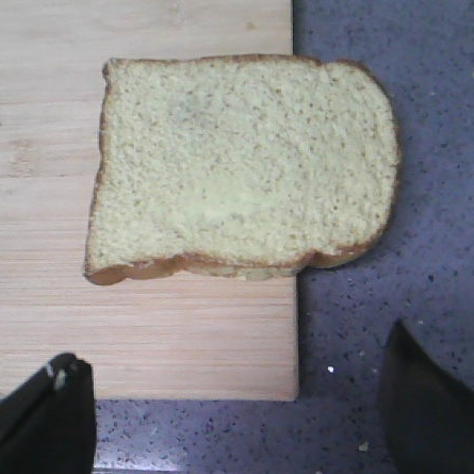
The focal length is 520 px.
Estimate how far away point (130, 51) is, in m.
0.296
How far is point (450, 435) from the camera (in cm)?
8.3
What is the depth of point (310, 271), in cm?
25.9
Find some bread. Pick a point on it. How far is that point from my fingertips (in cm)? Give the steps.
Where the fingertips would meet: pixel (237, 387), depth ≈ 11.7 cm
Bread: pixel (249, 165), depth ≈ 24.3 cm
Forward = object depth - fingertip depth = 24.3 - 11.7 = 12.6 cm
Right of the fingertips ≈ 0.9 cm
Down from the fingertips ≈ -6.8 cm
Straight-line distance = √(forward² + right² + down²) = √(12.6² + 0.9² + (-6.8)²) = 14.3 cm
